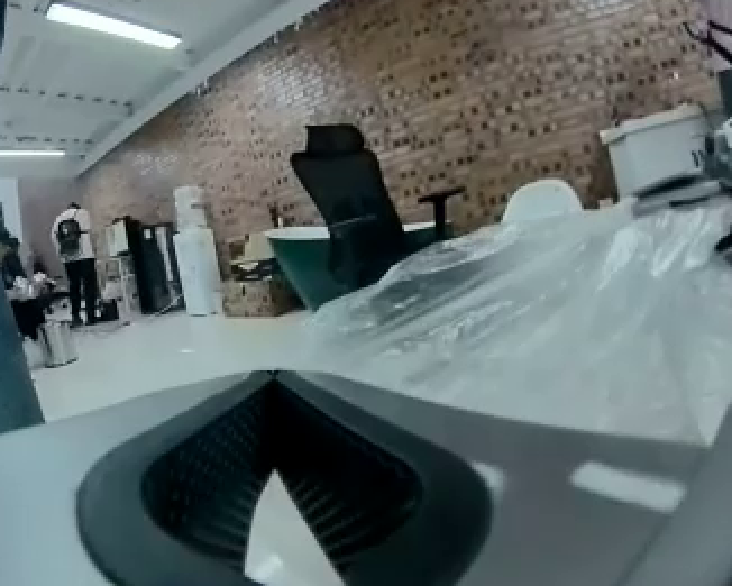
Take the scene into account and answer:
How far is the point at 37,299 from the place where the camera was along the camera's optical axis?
173.3 centimetres

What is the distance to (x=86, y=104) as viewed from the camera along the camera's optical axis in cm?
279.9

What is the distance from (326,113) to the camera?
7.844 feet

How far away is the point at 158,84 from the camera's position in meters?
3.011

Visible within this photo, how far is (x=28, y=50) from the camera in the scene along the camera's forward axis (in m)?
1.570

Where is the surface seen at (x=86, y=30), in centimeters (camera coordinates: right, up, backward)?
(-232.1, 221.4, -168.7)

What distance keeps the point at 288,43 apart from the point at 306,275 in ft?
6.585

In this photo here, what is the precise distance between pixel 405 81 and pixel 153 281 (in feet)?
10.368

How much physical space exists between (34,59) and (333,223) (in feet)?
11.486

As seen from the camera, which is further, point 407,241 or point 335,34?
point 335,34

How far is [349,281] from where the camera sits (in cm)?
130.0

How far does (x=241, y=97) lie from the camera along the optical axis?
262.5cm

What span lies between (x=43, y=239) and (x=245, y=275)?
13.205 feet

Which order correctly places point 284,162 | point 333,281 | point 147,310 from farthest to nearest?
point 147,310 > point 284,162 > point 333,281

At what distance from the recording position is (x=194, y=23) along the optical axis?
226.0 centimetres

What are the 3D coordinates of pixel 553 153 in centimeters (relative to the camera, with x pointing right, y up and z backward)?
(119.3, 79.1, -195.1)

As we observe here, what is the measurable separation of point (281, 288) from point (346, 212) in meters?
1.322

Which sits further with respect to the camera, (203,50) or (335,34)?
(203,50)

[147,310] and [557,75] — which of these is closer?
[557,75]

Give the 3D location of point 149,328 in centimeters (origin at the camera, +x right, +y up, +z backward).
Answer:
(-190.8, -40.2, -269.2)

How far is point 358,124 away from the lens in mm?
2330

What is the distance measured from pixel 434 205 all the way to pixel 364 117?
3.948ft

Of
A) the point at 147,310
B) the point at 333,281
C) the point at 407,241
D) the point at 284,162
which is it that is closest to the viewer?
the point at 407,241
